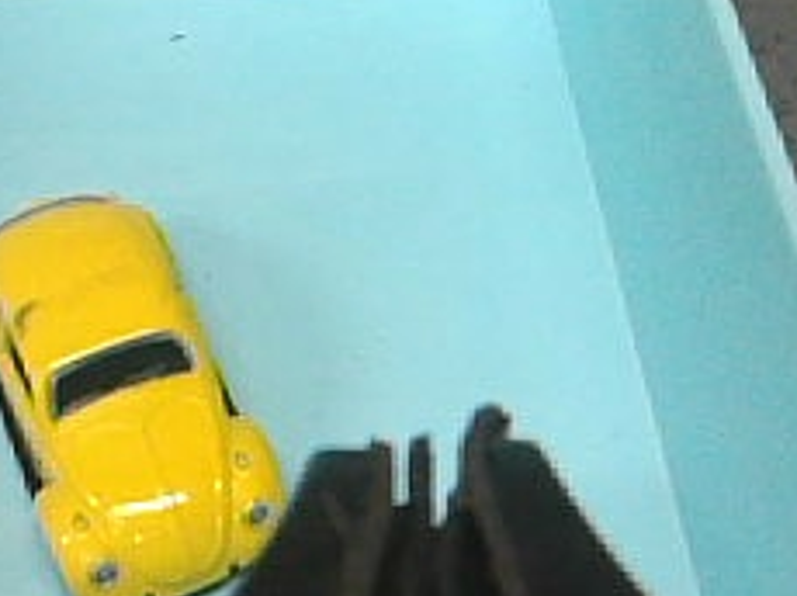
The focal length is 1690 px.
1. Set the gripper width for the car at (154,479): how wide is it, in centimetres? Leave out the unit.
4.4
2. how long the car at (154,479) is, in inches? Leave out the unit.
3.5
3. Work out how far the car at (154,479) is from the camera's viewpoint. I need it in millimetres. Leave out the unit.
330
